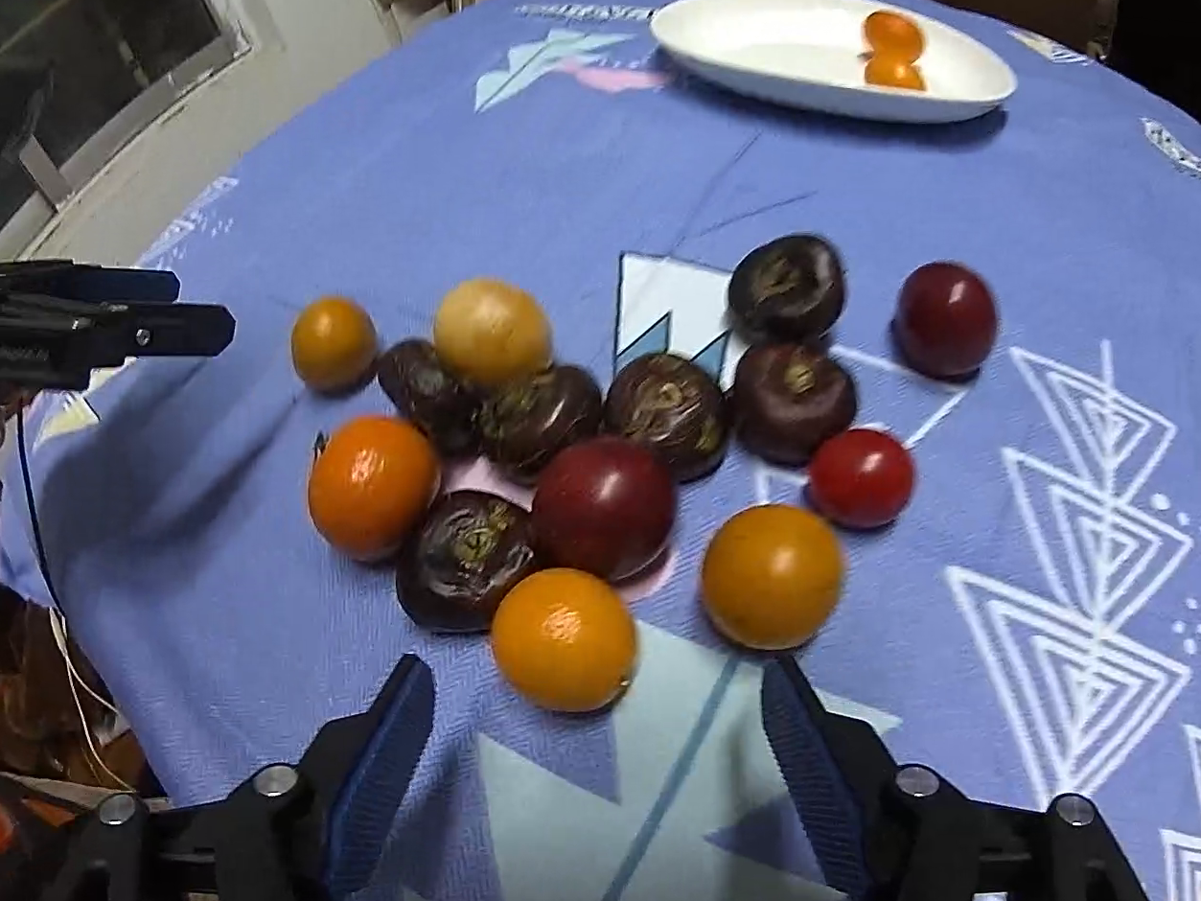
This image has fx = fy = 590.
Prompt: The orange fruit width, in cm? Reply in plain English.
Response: The physical width of the orange fruit comes out to 3.5 cm.

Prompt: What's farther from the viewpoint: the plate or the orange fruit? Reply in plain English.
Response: For the plate versus the orange fruit, the deeper object is the plate.

